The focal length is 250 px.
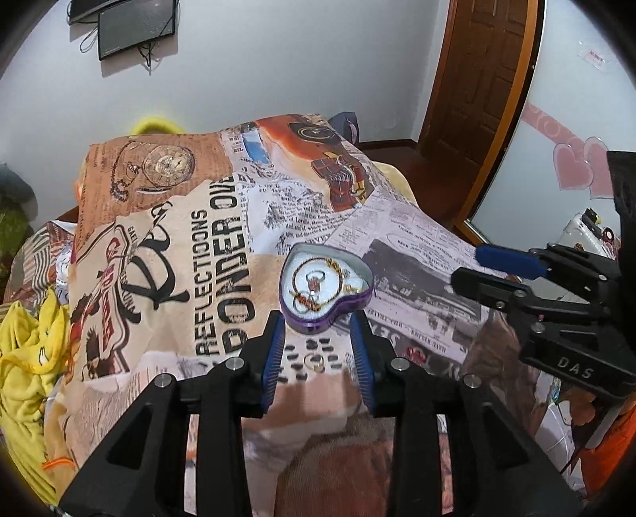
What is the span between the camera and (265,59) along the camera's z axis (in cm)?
98.5

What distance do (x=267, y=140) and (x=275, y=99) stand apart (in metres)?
0.842

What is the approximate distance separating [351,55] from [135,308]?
170.1 cm

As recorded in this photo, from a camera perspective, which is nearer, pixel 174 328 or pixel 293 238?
pixel 174 328

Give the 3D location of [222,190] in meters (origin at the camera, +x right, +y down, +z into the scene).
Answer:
(-0.149, -0.102, 0.346)

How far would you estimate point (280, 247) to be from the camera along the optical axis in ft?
1.000

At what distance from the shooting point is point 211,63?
0.858 m

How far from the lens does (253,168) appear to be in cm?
49.6

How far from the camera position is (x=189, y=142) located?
1.878ft

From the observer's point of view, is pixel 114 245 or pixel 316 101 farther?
pixel 316 101

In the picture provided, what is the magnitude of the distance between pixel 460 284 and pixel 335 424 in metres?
0.149

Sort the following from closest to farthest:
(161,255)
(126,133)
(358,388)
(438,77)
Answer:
(358,388), (161,255), (126,133), (438,77)

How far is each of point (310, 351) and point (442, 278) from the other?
190 millimetres

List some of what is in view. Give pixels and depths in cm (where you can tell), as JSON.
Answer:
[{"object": "wooden door", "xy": [484, 80], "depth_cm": 109.3}, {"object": "purple heart-shaped tin", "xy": [360, 298], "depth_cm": 24.1}, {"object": "printed bedspread", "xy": [199, 254], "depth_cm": 28.2}, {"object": "gold ring", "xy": [315, 360]}]

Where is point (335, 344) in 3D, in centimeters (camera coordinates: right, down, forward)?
(1.6, 8.6, 22.7)

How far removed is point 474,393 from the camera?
0.058 metres

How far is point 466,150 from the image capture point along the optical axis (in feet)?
4.967

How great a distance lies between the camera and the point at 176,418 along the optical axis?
55mm
